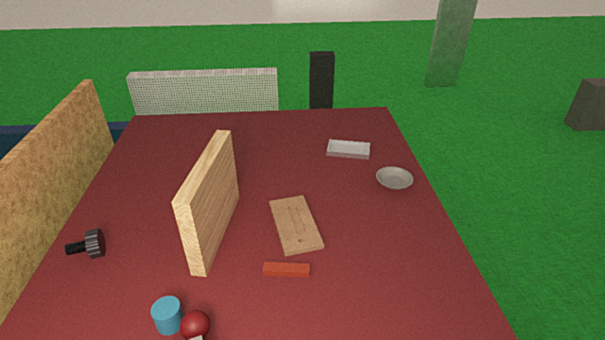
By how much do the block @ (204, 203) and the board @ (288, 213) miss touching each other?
Roughly 0.07 metres.
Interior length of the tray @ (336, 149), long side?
Roughly 0.09 metres.
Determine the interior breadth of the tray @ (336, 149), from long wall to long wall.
Roughly 0.05 metres.
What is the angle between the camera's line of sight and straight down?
Roughly 54 degrees.
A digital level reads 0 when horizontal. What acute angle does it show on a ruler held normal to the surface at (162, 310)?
Roughly 90 degrees.
